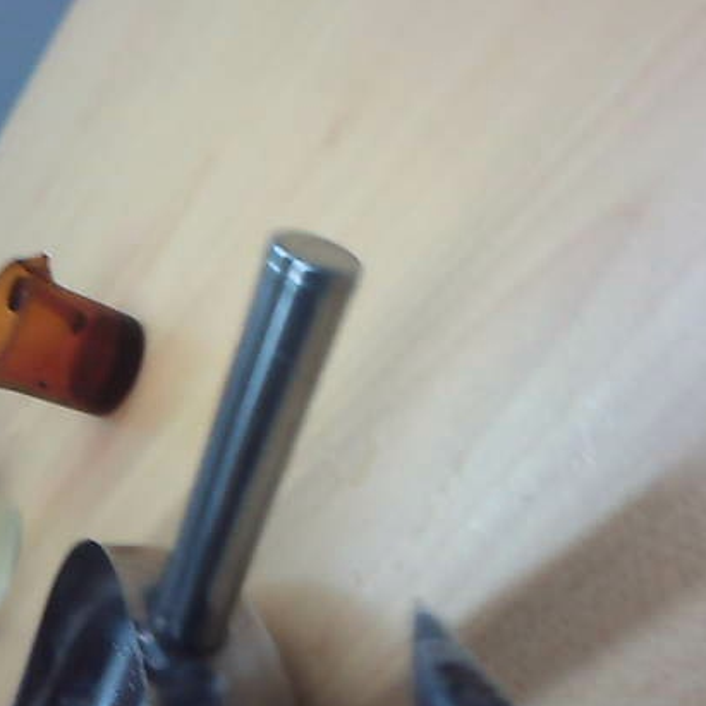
Along the tool axis, the amber cup sits beyond the tool tip by 21.3 centimeters.
Seen from the wrist camera, the amber cup is offset from the fingertips by 7.7 centimeters left.
